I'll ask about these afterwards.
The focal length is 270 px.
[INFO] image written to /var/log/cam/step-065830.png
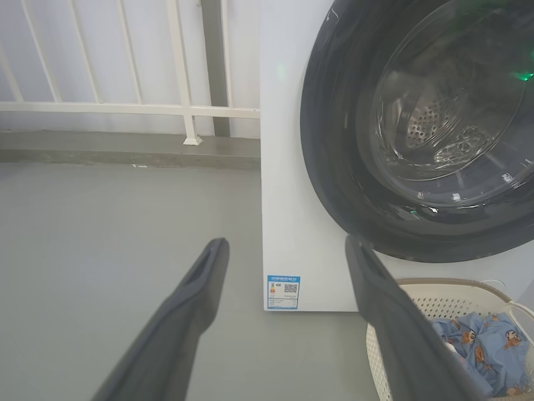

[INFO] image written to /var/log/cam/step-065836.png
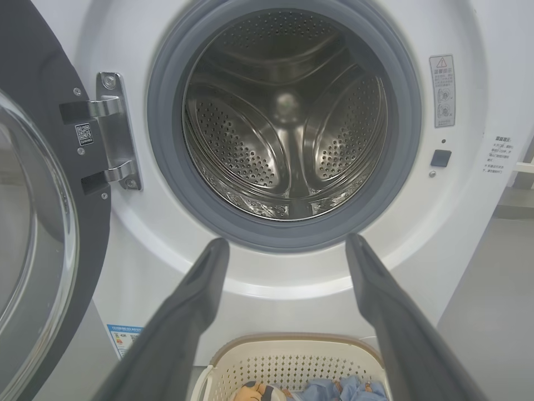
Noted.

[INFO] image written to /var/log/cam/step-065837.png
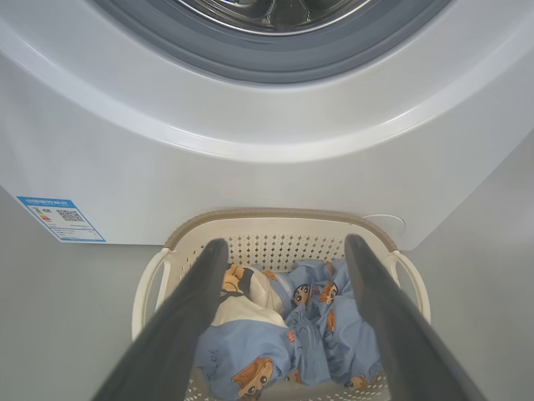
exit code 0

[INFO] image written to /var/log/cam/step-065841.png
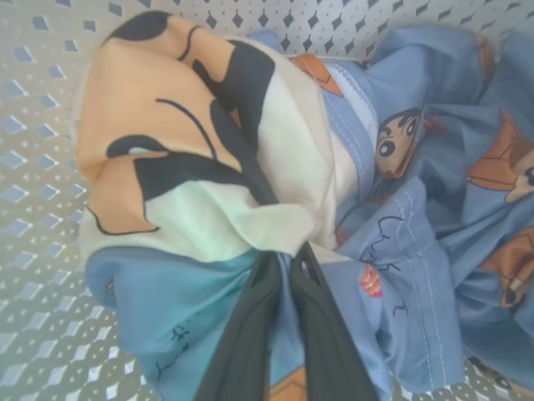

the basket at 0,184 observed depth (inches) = 4
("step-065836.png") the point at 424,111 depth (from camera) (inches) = 13
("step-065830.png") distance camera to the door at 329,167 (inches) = 15
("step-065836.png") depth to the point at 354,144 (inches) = 27
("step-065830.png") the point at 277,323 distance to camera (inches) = 24
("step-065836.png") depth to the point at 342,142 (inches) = 27
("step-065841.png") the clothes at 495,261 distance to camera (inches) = 4
